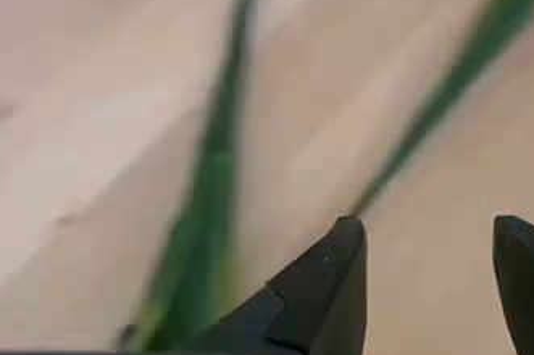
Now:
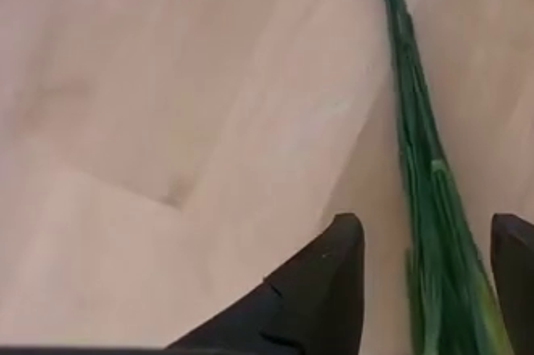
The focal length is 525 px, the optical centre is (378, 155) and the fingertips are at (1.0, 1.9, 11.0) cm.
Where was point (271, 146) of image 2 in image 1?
[98, 104]
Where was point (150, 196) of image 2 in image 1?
out of view
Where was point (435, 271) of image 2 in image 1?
[183, 250]
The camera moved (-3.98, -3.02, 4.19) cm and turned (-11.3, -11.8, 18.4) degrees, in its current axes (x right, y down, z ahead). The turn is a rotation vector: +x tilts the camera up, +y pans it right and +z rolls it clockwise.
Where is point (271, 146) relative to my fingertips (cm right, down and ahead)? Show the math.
Same point in image 1: (98, 104)
Lens distortion: small
With the camera's turn undone = (98, 104) rotated by (11.3, 11.8, -18.4) degrees = (202, 77)
Disparity in x = 202 - 271 = -69 px
Pixels from centre = 202 - 378 = -176 px
Depth = (focal length * move right - pixels from centre * move ahead) / disparity = (525 * (-3.98) - (-176) * 4.19) / (-69) = (-2089.5 - (-737.44)) / (-69) = -1352.06 / (-69) = 19.6 cm
Right of the camera = (x - centre x) * depth / focal length = (271 - 378) * 19.6 / 525 = -4.0 cm
Down from the camera = (y - centre y) * depth / focal length = (146 - 155) * 19.6 / 525 = -0.3 cm
Offset = (right, down, depth) - fingertips = (-4.0, -0.3, 19.6) - (1.0, 1.9, 11.0) = (-5.0, -2.2, 8.6) cm
Between the fingers? no
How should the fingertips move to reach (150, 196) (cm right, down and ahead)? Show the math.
Same point in image 1: out of view, so can't triangulate
Estimated depth: about 18.7 cm
Right of the camera = (x - centre x) * depth / focal length = (150 - 378) * 18.7 / 525 = -8.1 cm
Down from the camera = (y - centre y) * depth / focal length = (196 - 155) * 18.7 / 525 = 1.5 cm
Offset = (right, down, depth) - fingertips = (-8.1, 1.5, 18.7) - (1.0, 1.9, 11.0) = (-9.1, -0.4, 7.7) cm
Between the fingers? no
